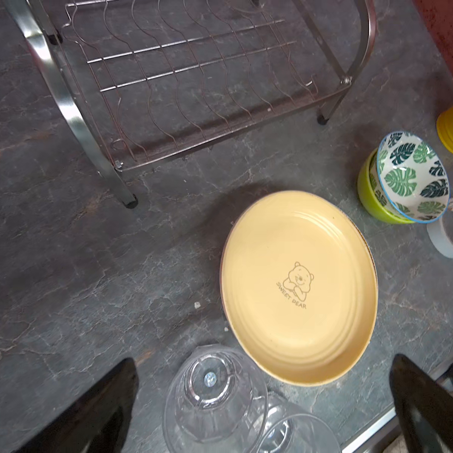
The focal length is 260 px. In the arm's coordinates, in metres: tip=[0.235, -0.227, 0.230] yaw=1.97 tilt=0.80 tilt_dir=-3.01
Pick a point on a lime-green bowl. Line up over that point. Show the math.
Lime-green bowl: at (370, 196)
Where the gripper would land: (210, 329)
Offset right in the picture: about 0.201 m
Offset up in the picture: about 0.156 m
Picture right, in the arm's axes = (cos(yaw), sin(yaw)) = (cos(1.97), sin(1.97)) = (-0.389, 0.921)
Picture up, in the arm's axes = (-sin(yaw), cos(yaw)) = (-0.921, -0.389)
Move = offset right * picture right + offset up * picture up = 0.201 * (-0.389, 0.921) + 0.156 * (-0.921, -0.389) = (-0.222, 0.124) m
Target = tip + move = (0.235, -0.227) + (-0.222, 0.124) = (0.013, -0.103) m
Distance to move = sqrt((-0.222)^2 + 0.124^2) = 0.254 m
Lined up already (within 0.02 m)? 0.254 >= 0.02, so no
